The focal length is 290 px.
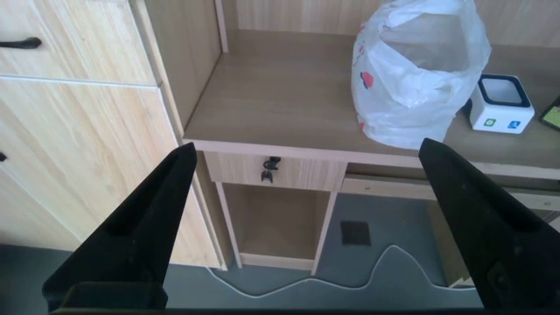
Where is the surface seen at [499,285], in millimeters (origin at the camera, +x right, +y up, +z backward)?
(62, -35, -82)

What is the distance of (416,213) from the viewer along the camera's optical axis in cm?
119.8

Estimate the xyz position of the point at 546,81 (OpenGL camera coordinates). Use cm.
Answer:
(65.4, 20.5, -70.7)

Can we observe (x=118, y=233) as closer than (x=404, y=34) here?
Yes

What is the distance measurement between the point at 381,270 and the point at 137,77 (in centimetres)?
100.9

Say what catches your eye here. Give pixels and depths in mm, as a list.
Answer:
- bag (420, 79): 406 mm

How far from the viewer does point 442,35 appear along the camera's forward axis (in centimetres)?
60.3

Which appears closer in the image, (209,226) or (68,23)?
(68,23)

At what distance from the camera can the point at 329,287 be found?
1.023 m

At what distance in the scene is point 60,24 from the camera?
39.4 centimetres

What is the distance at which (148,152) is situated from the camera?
570 mm

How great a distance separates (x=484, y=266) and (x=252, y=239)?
3.139ft

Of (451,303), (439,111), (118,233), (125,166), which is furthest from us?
(451,303)

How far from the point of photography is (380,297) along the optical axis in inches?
39.84

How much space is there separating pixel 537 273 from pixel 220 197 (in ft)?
2.223

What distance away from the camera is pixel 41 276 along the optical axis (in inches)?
39.31

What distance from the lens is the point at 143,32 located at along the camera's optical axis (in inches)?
15.72

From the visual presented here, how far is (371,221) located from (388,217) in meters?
0.075
